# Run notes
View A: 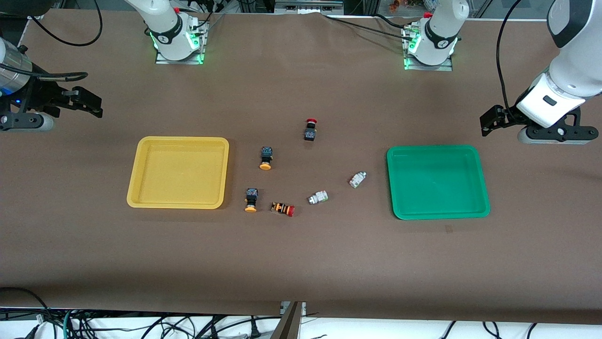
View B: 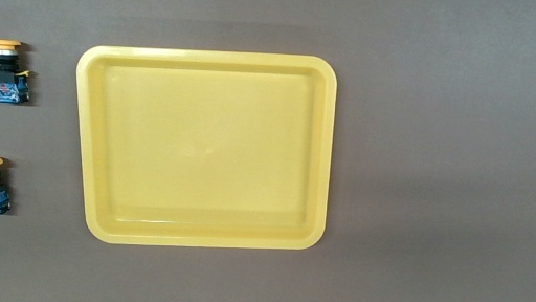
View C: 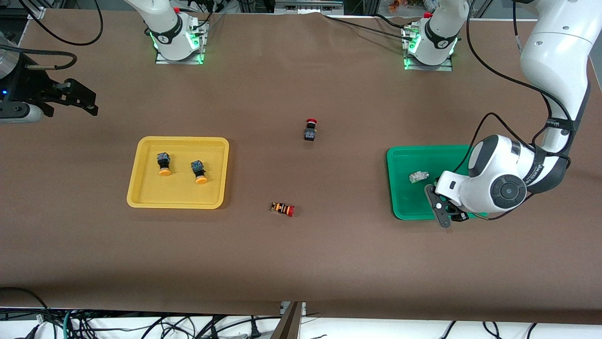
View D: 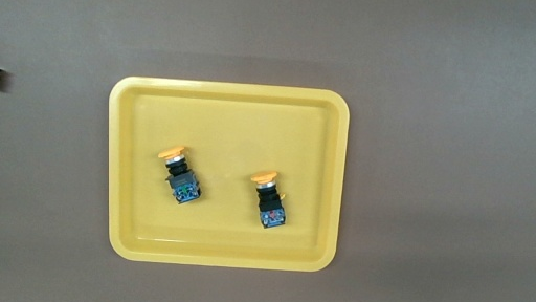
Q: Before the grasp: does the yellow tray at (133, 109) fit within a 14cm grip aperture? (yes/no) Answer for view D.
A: no
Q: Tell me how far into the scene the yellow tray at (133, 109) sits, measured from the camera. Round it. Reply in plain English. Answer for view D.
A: The estimated depth of the yellow tray at (133, 109) from the camera is 59cm.
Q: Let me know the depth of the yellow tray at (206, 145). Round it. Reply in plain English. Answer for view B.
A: The yellow tray at (206, 145) has a depth from the camera of 57cm.
